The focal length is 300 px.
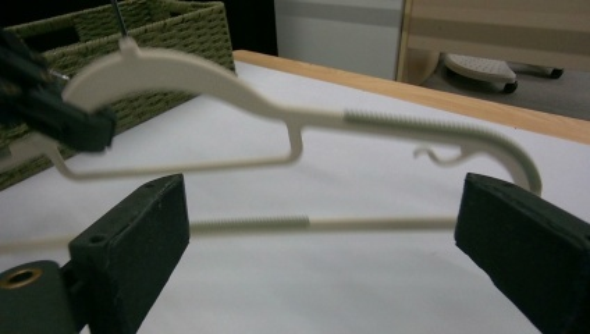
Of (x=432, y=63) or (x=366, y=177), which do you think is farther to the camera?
(x=432, y=63)

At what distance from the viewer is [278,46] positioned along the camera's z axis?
6.077 feet

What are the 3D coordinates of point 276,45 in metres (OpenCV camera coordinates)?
(-0.089, -0.590, 1.469)

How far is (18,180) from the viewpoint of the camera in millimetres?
352

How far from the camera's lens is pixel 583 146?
311 mm

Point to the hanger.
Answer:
[209, 77]

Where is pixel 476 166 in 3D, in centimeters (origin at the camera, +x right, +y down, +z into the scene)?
(18.4, 0.0, 30.4)

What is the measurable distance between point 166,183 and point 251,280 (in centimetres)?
16.3

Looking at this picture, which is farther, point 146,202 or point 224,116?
point 224,116

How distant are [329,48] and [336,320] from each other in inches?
64.28

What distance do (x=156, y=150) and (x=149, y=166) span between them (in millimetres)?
31

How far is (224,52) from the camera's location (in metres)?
0.505

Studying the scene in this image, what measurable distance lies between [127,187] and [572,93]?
205.2 centimetres

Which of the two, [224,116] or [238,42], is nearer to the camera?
[224,116]

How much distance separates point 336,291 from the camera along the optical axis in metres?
0.214

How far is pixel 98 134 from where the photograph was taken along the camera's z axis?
16.6 centimetres

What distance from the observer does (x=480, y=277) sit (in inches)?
8.32

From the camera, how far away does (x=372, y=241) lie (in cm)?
24.5
